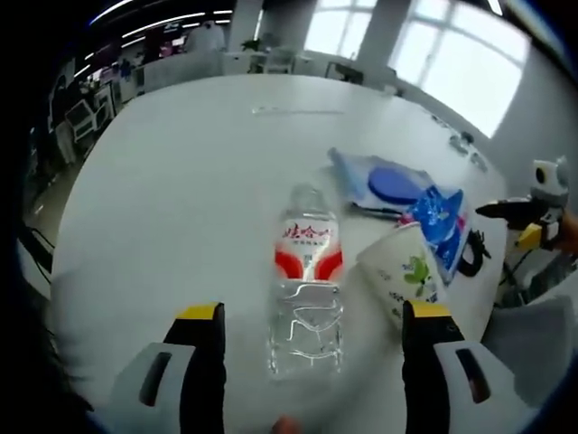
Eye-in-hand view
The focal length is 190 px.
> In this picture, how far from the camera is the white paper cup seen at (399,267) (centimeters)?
13.3
